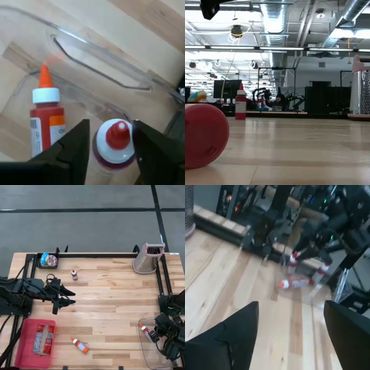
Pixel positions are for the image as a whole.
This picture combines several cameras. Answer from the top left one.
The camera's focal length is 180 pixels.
whats the distance to the red-capped bottle located at x=112, y=144 from the gripper fingers
Answer: 11 millimeters
How far away along the pointing direction is the orange-tipped bottle located at x=47, y=111 from the gripper fingertips?
(A) 100 millimeters (B) 59 millimeters (C) 170 millimeters
Answer: (B) 59 millimeters
Is the target, the orange-tipped bottle located at x=47, y=111, left or right of where the fingers are?
(A) left (B) right
Answer: (A) left
